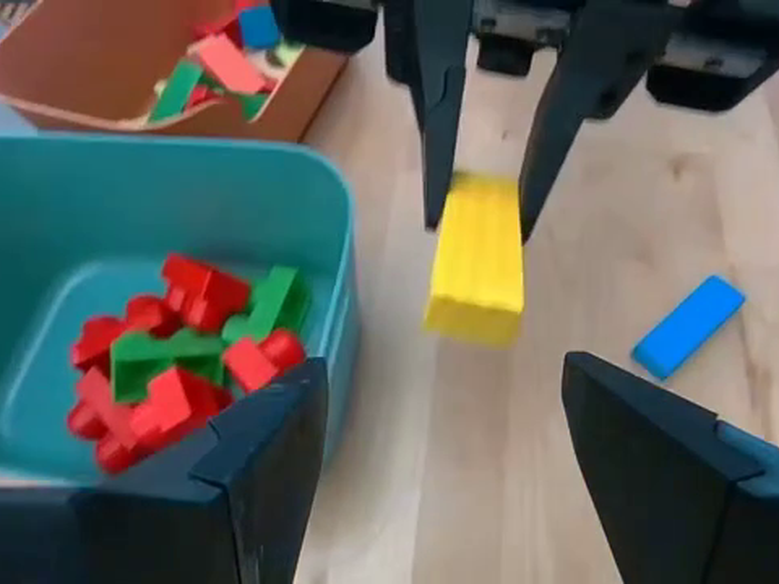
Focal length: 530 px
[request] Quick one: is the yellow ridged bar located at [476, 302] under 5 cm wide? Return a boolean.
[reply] True
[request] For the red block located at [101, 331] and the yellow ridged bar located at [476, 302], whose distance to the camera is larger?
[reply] The red block
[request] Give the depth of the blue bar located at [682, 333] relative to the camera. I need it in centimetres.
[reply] About 31.5 cm
